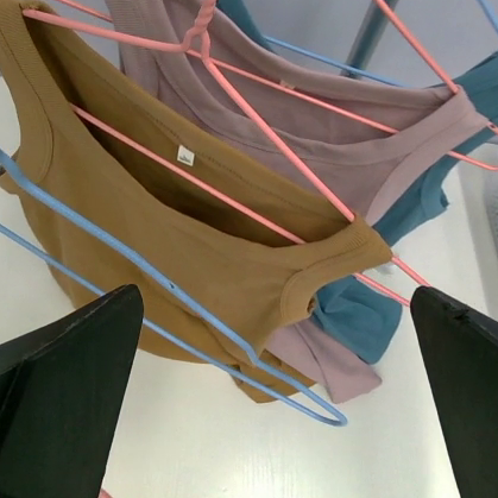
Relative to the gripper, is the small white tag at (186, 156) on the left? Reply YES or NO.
YES
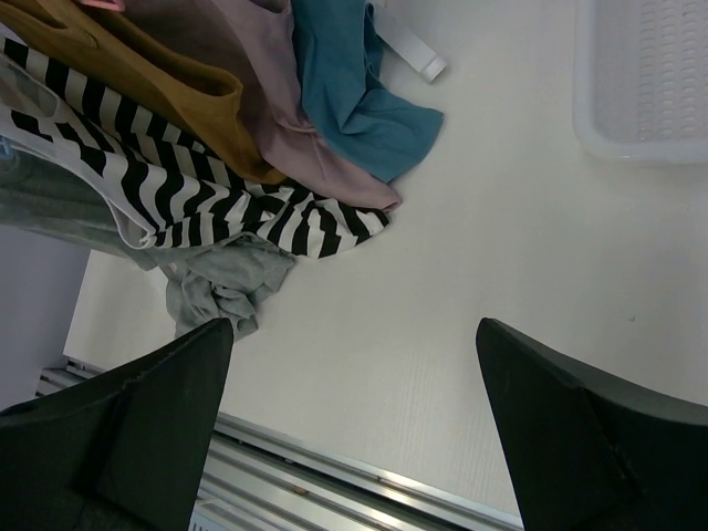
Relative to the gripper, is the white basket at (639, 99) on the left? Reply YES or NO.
NO
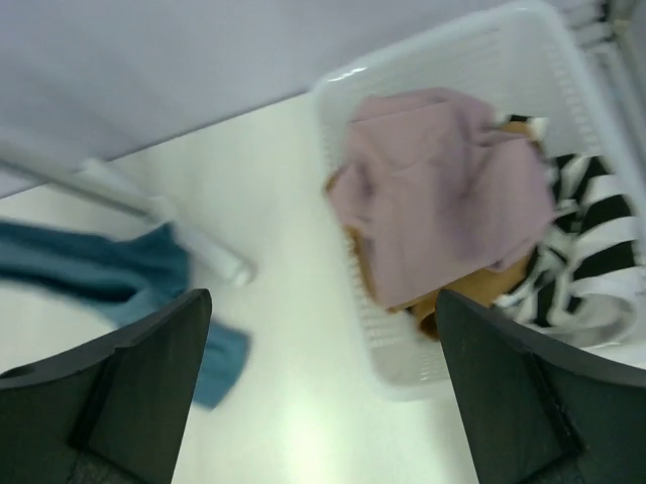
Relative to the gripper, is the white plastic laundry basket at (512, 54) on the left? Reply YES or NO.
NO
